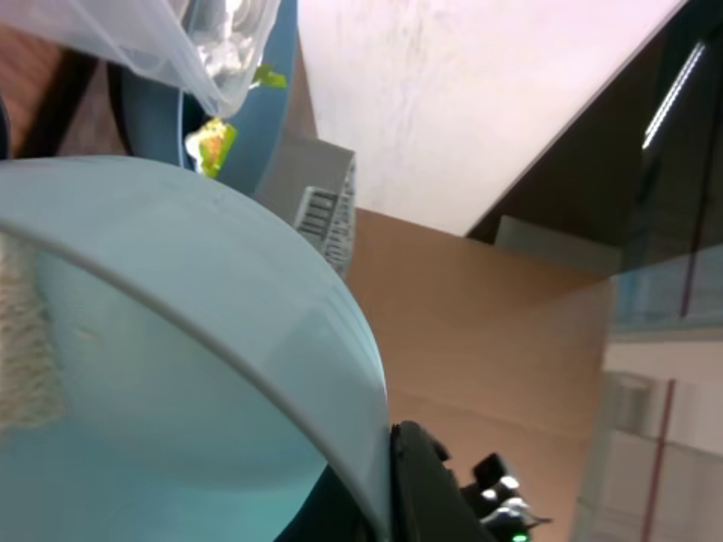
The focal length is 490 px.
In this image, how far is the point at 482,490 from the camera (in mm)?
573

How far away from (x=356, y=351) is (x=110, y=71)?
0.261m

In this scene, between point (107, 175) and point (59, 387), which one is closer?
point (107, 175)

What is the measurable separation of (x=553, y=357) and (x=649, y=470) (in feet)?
6.366

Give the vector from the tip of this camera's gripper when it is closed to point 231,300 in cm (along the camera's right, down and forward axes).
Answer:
(-1.8, -3.0, -3.5)

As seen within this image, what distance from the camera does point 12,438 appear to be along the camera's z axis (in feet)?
0.403

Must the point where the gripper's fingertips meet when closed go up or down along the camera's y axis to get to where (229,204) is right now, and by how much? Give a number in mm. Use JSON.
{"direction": "up", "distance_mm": 45}

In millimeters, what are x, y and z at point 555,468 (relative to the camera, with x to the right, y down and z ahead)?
(471, 483, 1170)

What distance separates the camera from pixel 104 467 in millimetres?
133

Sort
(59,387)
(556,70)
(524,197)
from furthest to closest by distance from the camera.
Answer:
(524,197) > (556,70) > (59,387)

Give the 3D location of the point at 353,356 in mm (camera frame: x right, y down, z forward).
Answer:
(-1, 13, 76)

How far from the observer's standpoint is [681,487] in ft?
7.526

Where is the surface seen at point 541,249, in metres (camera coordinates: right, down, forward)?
(0.472, -0.057, 1.268)

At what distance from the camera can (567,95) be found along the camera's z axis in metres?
0.559

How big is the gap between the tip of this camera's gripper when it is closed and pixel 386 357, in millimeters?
1116

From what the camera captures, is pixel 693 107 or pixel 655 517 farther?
pixel 655 517

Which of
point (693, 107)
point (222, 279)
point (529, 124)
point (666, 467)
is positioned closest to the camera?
point (222, 279)

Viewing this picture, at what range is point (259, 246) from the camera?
0.251ft

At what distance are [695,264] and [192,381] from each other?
234.8cm

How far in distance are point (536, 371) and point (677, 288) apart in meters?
1.335

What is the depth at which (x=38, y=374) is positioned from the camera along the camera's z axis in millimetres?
127

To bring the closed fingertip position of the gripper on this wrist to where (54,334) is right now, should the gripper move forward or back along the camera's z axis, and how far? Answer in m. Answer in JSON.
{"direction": "forward", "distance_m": 0.033}

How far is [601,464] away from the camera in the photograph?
3142 millimetres

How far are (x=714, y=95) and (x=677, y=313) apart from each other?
3.045 ft

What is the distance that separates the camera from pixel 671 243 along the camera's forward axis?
2.144 metres

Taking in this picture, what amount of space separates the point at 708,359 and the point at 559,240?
1.255 meters

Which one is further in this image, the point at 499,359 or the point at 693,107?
the point at 693,107
